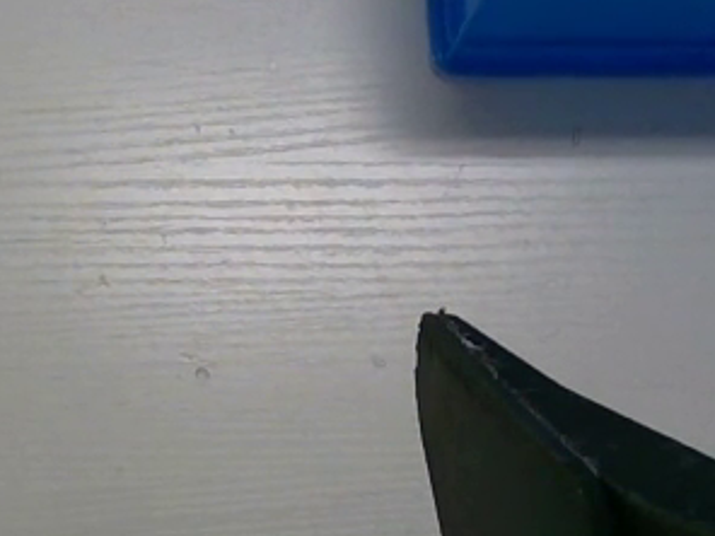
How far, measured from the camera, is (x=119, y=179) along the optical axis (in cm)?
29.5

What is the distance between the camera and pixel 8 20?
11.77 inches

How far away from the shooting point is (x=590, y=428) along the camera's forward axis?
0.101 m

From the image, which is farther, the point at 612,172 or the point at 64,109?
the point at 612,172

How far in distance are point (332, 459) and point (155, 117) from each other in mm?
121

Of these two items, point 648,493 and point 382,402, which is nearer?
point 648,493

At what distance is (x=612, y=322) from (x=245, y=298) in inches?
4.48

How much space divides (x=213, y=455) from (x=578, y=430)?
201mm

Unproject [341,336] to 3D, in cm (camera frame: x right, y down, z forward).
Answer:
(-0.5, 2.1, 29.7)

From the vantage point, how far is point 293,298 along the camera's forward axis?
11.68 inches

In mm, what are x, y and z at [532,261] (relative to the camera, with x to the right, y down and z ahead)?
(54, -2, 309)

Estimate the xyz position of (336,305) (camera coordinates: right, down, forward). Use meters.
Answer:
(-0.007, 0.011, 0.298)

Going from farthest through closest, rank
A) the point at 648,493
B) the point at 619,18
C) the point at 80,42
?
the point at 80,42, the point at 619,18, the point at 648,493

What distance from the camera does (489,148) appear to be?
31.4 cm

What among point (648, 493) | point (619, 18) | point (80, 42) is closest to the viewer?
point (648, 493)

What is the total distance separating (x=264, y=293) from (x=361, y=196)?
0.144 ft

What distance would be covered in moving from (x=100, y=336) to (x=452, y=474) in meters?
0.180

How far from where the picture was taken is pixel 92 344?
285 millimetres

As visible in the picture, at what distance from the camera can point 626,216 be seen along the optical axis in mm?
316

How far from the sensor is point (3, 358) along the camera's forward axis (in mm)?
281

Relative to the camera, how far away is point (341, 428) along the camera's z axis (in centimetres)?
29.2

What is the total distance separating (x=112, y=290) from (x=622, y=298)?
0.520ft

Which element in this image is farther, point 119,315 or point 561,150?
point 561,150
